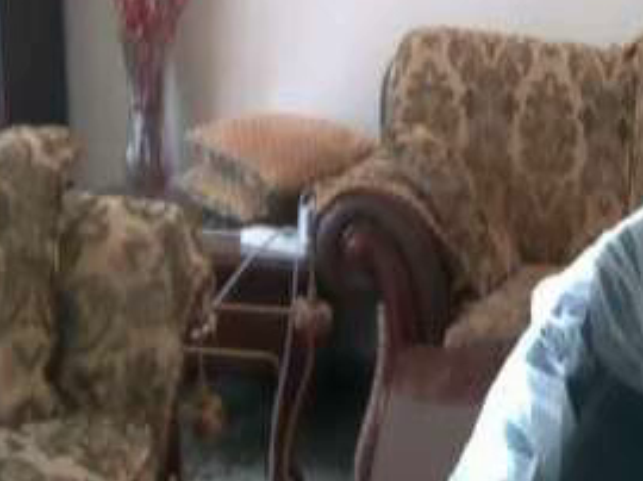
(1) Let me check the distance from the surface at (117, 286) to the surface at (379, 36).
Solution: 156 centimetres
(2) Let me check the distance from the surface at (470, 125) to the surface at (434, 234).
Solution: 58 centimetres
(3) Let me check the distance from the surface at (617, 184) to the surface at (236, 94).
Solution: 134 centimetres
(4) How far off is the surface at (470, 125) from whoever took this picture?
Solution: 237 centimetres
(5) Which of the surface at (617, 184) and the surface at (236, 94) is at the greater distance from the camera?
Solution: The surface at (236, 94)
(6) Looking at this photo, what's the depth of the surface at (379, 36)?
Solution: 273 centimetres
